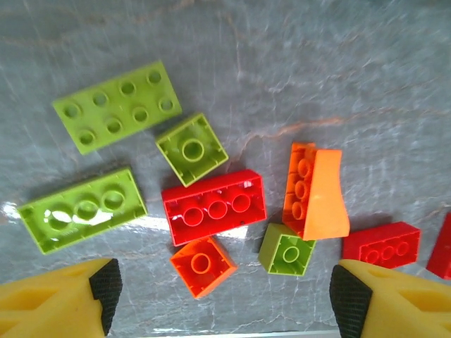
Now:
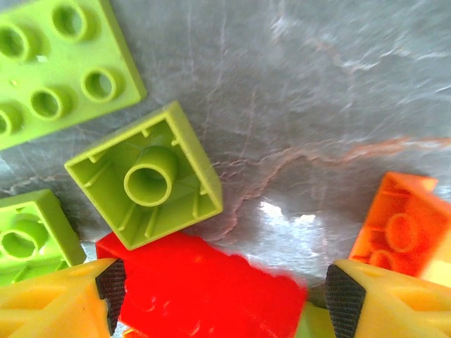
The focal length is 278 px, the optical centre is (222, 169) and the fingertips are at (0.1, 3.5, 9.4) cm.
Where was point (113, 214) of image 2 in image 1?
[177, 168]
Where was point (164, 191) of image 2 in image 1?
[200, 152]
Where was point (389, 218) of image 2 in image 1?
[298, 164]
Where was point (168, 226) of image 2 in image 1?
[204, 170]
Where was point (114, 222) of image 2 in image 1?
[178, 172]
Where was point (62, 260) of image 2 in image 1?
[139, 207]
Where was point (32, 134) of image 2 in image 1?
[132, 131]
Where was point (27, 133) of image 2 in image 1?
[129, 130]
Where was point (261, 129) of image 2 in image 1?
[235, 124]
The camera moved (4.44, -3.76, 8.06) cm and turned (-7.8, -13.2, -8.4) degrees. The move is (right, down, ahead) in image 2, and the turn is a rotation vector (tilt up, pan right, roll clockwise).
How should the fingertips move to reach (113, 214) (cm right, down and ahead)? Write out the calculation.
Match in image 1: (177, 168)
Lens distortion: small
Corrected for the turn = (177, 168) rotated by (7.8, 13.2, 8.4) degrees = (245, 128)
Shift in x = 245 - 113 = 132 px
Pixels from centre = 245 - 222 = 23 px
Depth = (focal length · move right - pixels from centre · move ahead) / shift = (278 · 4.44 - 23 · 8.06) / 132 = (1234.32 - 185.38) / 132 = 1048.94 / 132 = 7.9 cm
Right of the camera = (x - centre x) · depth / focal length = (113 - 222) · 7.9 / 278 = -3.1 cm
Down from the camera = (y - centre y) · depth / focal length = (214 - 169) · 7.9 / 278 = 1.3 cm
From the fingertips = (right, down, depth) - fingertips = (-3.1, 1.3, 7.9) - (0.1, 3.5, 9.4) = (-3.2, -2.2, -1.5) cm
Between the fingers? no
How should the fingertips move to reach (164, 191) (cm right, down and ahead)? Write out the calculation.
Match in image 1: (200, 152)
Lens distortion: small
Corrected for the turn = (200, 152) rotated by (7.8, 13.2, 8.4) degrees = (270, 115)
Shift in x = 270 - 164 = 106 px
Pixels from centre = 270 - 222 = 48 px
Depth = (focal length · move right - pixels from centre · move ahead) / shift = (278 · 4.44 - 48 · 8.06) / 106 = (1234.32 - 386.88) / 106 = 847.44 / 106 = 8.0 cm
Right of the camera = (x - centre x) · depth / focal length = (164 - 222) · 8.0 / 278 = -1.7 cm
Down from the camera = (y - centre y) · depth / focal length = (191 - 169) · 8.0 / 278 = 0.6 cm
From the fingertips = (right, down, depth) - fingertips = (-1.7, 0.6, 8.0) - (0.1, 3.5, 9.4) = (-1.8, -2.9, -1.4) cm
Between the fingers? no
